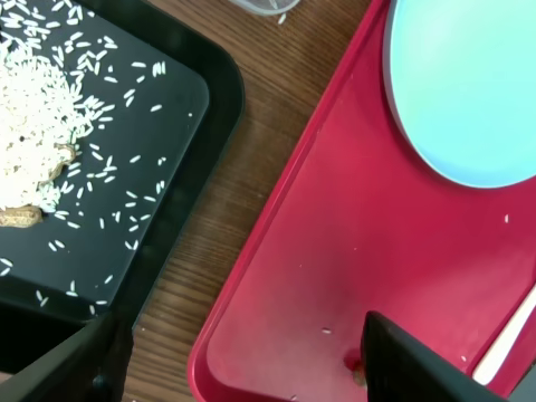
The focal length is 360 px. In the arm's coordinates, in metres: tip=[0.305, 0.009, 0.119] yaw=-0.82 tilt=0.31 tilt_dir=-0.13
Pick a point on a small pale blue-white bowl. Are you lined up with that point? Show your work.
Small pale blue-white bowl: pixel (495, 60)
Spot straight below the gripper: (197, 217)
Offset right in the picture ~ 0.204 m
Offset up in the picture ~ 0.088 m
Picture right, in the arm's axes = (cos(yaw), sin(yaw)) = (cos(-0.82), sin(-0.82)) = (0.682, -0.731)
Picture up, in the arm's axes = (-sin(yaw), cos(yaw)) = (0.731, 0.682)
Move = offset right * picture right + offset up * picture up = 0.204 * (0.682, -0.731) + 0.088 * (0.731, 0.682) = (0.203, -0.089) m
New position = tip + move = (0.305, 0.009) + (0.203, -0.089) = (0.508, -0.080) m
Distance to move = sqrt(0.203**2 + (-0.089)**2) = 0.222 m
Lined up (within 0.02 m)? 0.222 >= 0.02, so no
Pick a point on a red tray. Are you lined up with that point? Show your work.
Red tray: pixel (393, 241)
Spot straight below the gripper: (197, 217)
Offset right in the picture ~ 0.146 m
Offset up in the picture ~ -0.037 m
Picture right, in the arm's axes = (cos(yaw), sin(yaw)) = (cos(-0.82), sin(-0.82)) = (0.682, -0.731)
Picture up, in the arm's axes = (-sin(yaw), cos(yaw)) = (0.731, 0.682)
Move = offset right * picture right + offset up * picture up = 0.146 * (0.682, -0.731) + (-0.037) * (0.731, 0.682) = (0.073, -0.132) m
New position = tip + move = (0.305, 0.009) + (0.073, -0.132) = (0.378, -0.123) m
Distance to move = sqrt(0.073**2 + (-0.132)**2) = 0.151 m
Lined up (within 0.02 m)? 0.151 >= 0.02, so no
